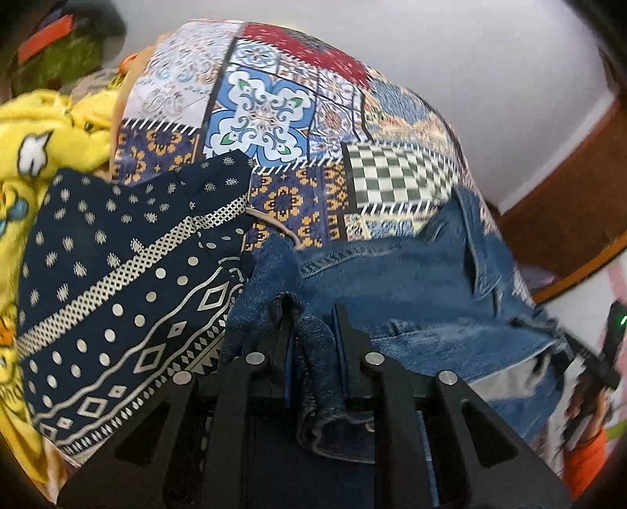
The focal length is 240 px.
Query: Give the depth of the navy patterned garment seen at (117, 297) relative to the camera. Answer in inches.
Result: Approximately 4.6 inches.
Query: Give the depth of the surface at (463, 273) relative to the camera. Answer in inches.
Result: Approximately 7.0 inches.
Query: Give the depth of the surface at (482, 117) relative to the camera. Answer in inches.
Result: Approximately 40.6 inches.
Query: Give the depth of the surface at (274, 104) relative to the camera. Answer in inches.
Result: Approximately 10.0 inches.
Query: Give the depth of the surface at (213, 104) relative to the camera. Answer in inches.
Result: Approximately 8.4 inches.
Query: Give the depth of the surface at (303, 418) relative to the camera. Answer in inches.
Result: Approximately 3.1 inches.
